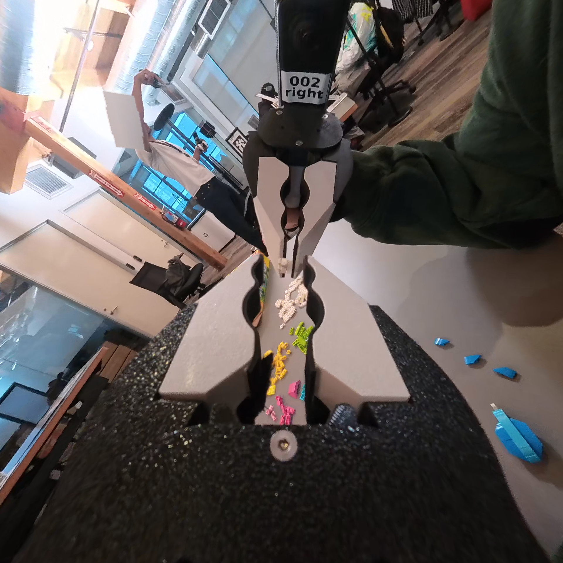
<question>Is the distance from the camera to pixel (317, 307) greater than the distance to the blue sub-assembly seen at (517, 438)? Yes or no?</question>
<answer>No</answer>
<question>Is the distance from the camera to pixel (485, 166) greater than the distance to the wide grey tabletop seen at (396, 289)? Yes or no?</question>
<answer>No</answer>
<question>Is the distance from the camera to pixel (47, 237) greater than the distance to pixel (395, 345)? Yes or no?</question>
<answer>Yes</answer>
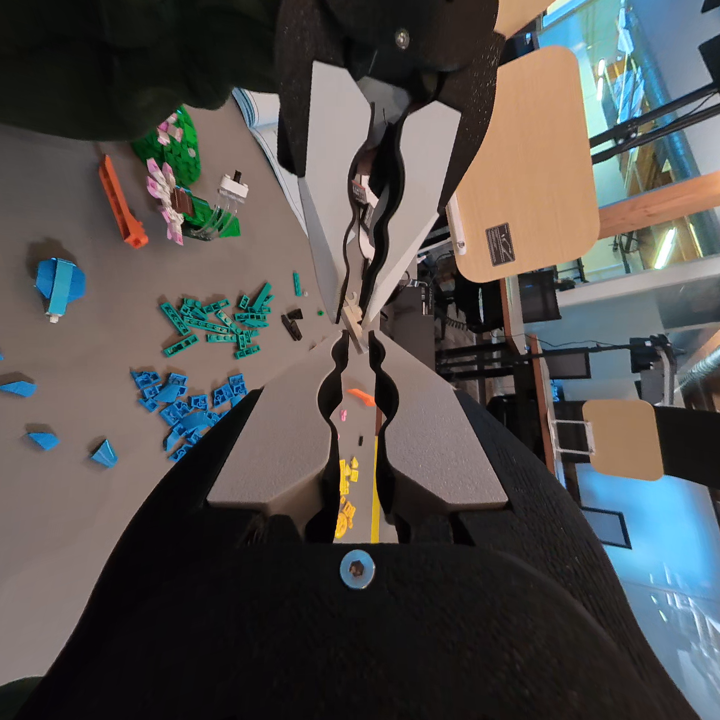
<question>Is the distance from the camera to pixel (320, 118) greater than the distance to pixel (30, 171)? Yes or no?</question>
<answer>No</answer>
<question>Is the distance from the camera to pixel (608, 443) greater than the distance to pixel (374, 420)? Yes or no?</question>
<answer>Yes</answer>
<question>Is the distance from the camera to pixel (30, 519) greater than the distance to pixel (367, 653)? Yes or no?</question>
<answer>Yes</answer>
